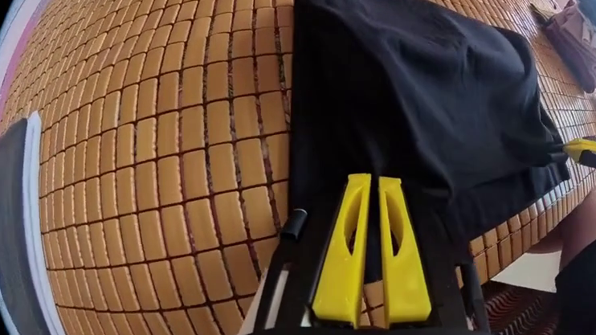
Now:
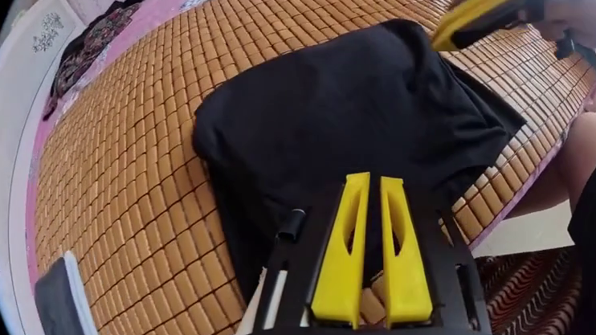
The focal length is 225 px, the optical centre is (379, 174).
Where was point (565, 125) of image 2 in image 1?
[586, 192]
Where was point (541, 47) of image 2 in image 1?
[588, 117]
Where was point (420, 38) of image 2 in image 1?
[531, 59]
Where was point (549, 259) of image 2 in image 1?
[528, 297]
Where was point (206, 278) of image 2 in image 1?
[239, 221]
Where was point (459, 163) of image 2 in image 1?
[527, 190]
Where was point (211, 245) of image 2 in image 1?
[263, 178]
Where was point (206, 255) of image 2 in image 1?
[249, 188]
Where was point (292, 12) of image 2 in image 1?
out of view
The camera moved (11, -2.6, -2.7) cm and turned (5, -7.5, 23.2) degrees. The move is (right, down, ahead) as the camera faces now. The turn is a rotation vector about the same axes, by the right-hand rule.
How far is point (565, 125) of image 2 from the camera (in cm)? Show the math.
Match in image 1: (586, 192)
Lens distortion: too large to triangulate
Depth ≈ 30.3 cm
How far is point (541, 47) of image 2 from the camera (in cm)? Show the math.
Match in image 1: (588, 117)
Lens distortion: too large to triangulate
Depth ≈ 39.5 cm
